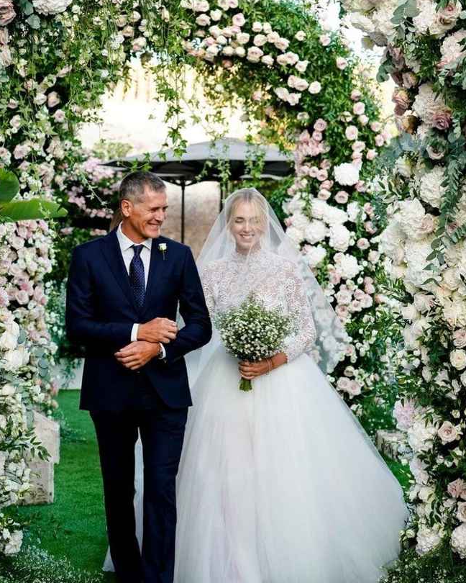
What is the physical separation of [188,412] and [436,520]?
137cm

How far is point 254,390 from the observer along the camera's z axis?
4.94 metres

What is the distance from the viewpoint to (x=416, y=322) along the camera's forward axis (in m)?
4.40

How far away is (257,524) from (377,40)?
2.37 meters

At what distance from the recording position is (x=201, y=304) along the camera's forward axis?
455cm

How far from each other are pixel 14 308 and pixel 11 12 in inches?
134

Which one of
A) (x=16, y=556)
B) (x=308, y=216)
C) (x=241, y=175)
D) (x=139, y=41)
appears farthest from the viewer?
(x=241, y=175)

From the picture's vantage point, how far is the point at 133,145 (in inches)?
704

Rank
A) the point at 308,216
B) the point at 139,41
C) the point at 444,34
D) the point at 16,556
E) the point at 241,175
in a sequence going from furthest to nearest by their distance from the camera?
the point at 241,175 → the point at 308,216 → the point at 139,41 → the point at 16,556 → the point at 444,34

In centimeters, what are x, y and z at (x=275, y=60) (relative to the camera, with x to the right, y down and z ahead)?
(34, -183, 748)

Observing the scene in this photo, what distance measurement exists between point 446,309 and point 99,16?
218cm

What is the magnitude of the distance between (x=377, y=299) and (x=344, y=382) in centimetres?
77

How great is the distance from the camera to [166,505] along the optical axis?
429 centimetres

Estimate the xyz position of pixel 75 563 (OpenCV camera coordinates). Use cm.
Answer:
(-88, 153, 530)

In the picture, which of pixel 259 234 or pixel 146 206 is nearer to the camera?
pixel 146 206

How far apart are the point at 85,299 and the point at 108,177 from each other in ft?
29.5

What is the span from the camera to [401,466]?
771 cm

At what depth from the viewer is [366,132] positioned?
25.8 feet

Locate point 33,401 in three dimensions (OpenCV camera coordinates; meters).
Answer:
(-1.01, 0.55, 4.78)

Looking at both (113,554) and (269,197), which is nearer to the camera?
(113,554)

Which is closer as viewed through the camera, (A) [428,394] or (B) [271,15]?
(A) [428,394]

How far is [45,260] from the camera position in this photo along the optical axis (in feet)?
23.4

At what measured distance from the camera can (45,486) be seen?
22.3 ft
